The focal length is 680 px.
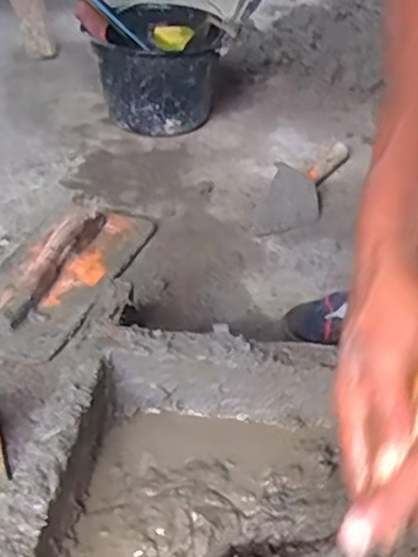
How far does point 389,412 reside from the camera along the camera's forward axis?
1.130 feet

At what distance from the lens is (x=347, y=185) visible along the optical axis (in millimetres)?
1178

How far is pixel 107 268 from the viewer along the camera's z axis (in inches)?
37.96

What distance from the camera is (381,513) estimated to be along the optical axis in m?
0.330

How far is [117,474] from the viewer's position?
65.8 centimetres

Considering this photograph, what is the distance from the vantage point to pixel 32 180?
1.173 m

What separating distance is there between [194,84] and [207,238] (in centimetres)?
34.4

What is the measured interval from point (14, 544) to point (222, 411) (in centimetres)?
27.2

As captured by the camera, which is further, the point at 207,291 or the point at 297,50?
the point at 297,50

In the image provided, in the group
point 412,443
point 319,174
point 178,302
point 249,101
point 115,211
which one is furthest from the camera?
point 249,101

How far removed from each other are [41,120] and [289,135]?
1.590 ft

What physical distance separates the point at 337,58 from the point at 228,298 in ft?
2.455

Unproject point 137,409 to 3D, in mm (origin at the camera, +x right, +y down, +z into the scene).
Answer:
(-76, 140, 716)

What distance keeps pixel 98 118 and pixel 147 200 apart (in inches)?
13.07

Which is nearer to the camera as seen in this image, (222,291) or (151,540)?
(151,540)

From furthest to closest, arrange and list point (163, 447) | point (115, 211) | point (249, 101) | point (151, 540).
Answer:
point (249, 101), point (115, 211), point (163, 447), point (151, 540)

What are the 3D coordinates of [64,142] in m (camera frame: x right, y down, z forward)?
(-0.269, -0.250, 1.299)

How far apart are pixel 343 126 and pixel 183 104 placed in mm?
317

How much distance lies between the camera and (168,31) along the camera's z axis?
1327 millimetres

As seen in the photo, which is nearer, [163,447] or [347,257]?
[163,447]

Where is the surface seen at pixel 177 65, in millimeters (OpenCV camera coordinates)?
(-54, -363, 1205)

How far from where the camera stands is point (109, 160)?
1.242 metres

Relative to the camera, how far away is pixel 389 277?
1.179 ft
